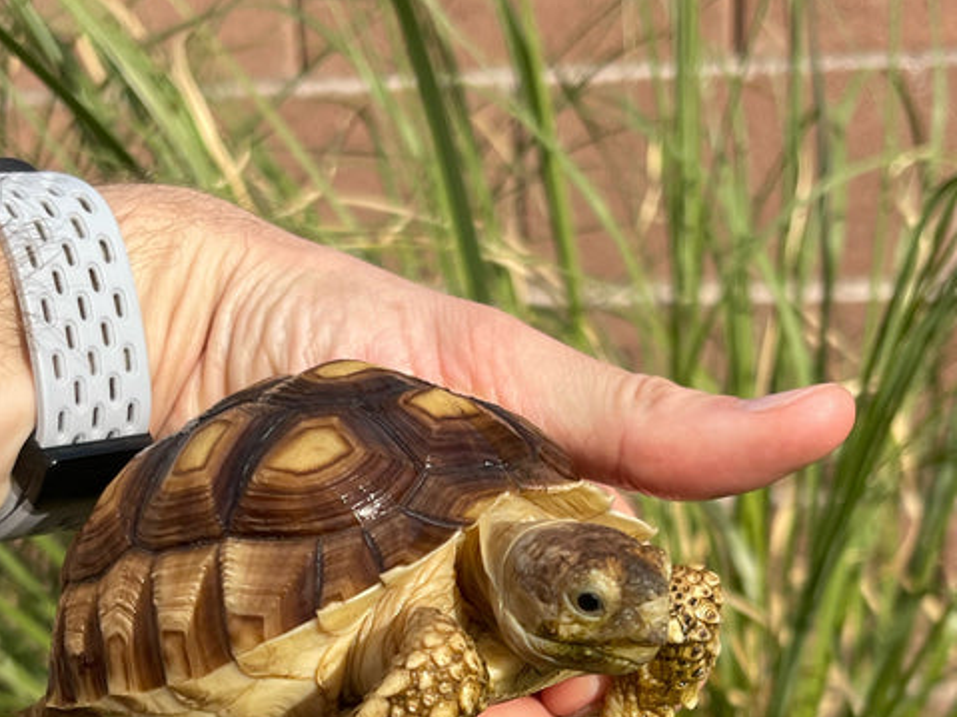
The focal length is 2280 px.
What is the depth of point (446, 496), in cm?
38.6
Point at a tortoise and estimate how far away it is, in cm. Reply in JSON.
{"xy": [366, 588], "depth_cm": 37.8}
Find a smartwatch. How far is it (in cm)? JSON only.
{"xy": [52, 322], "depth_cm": 45.2}
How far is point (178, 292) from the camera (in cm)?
49.1
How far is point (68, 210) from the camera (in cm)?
46.3
